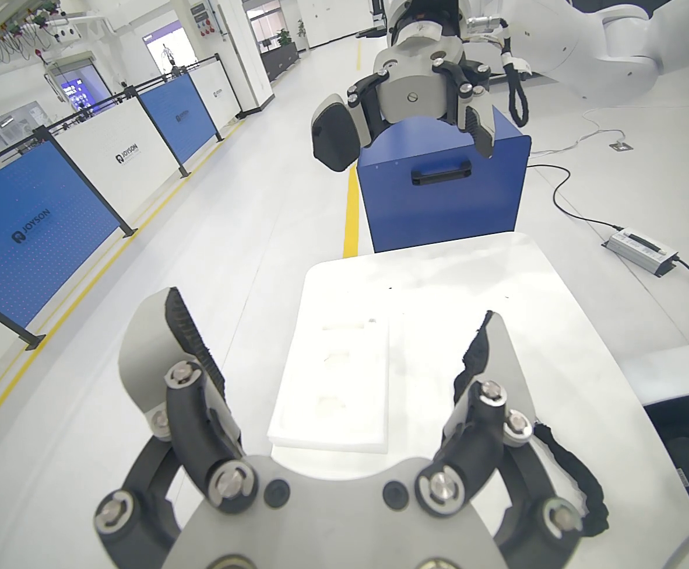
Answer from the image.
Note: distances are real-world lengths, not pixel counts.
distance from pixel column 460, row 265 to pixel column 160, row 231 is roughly 3.15 m
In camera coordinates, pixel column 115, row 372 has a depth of 1.56 m.
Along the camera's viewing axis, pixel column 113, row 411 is 1.36 m out.
